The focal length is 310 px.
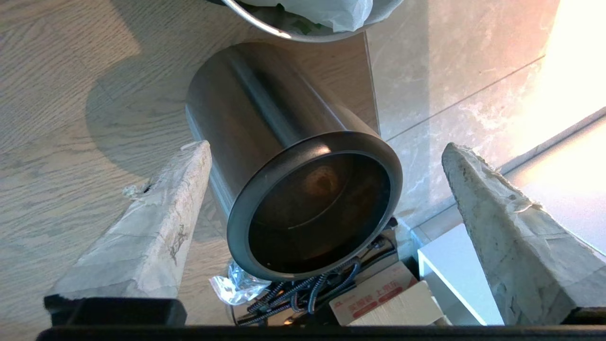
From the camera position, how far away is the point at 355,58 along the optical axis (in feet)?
1.953

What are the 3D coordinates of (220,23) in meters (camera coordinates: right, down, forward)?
(-0.127, -0.229, 0.467)

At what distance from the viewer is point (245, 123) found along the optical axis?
338 millimetres

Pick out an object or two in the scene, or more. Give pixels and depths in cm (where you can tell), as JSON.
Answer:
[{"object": "clear wrapper", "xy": [236, 284]}, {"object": "cardboard box", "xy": [393, 308], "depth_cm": 95.5}]

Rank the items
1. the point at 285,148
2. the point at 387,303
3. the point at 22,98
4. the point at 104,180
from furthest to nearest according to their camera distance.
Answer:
1. the point at 387,303
2. the point at 104,180
3. the point at 22,98
4. the point at 285,148

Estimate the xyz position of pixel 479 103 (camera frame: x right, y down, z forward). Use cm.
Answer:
(47.5, -18.9, 82.4)

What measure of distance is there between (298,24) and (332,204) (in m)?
0.248

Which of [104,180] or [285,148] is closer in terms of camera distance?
[285,148]

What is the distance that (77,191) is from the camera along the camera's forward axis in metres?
0.522

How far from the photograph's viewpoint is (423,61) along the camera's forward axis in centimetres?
66.5

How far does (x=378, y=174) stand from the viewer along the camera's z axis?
353mm

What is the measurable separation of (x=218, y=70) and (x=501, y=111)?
0.830m

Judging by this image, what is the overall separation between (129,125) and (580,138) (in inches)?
54.40

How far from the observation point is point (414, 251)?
3.575 ft

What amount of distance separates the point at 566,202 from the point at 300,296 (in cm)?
84.9

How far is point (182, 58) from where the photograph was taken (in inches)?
18.62

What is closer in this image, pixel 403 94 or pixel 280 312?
pixel 403 94

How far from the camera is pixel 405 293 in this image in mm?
960
